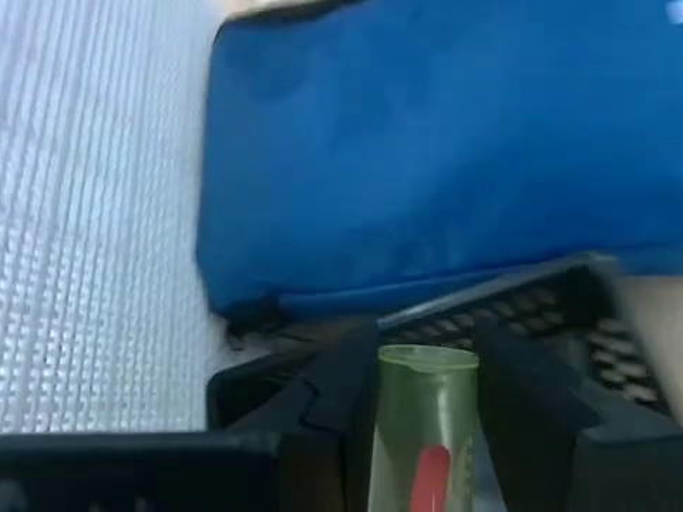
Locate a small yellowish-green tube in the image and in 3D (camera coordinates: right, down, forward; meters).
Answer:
[426,413], at (0.018, 0.034, 0.096)

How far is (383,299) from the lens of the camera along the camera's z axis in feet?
0.540

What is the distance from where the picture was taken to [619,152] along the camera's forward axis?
0.125 meters

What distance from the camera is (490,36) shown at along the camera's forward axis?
15.7cm

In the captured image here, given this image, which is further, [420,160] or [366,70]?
[366,70]

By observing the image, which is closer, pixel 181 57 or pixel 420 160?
pixel 420 160

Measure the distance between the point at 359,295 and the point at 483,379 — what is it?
0.082 meters

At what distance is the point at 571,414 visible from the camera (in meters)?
0.059

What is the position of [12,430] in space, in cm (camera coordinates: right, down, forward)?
(-8.4, 4.5, 12.6)

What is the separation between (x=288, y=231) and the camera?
0.172 m

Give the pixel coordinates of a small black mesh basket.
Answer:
(554,320)

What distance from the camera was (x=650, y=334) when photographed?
6.34 inches

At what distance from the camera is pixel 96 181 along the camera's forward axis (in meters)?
0.166

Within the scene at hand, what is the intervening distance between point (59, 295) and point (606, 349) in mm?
169

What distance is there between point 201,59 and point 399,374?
8.00 inches

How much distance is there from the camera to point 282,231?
0.174 meters

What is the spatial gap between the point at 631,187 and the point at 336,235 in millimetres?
93

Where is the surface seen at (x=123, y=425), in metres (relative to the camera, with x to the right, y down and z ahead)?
(-0.070, 0.055, 0.154)

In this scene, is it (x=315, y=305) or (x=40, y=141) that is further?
(x=315, y=305)
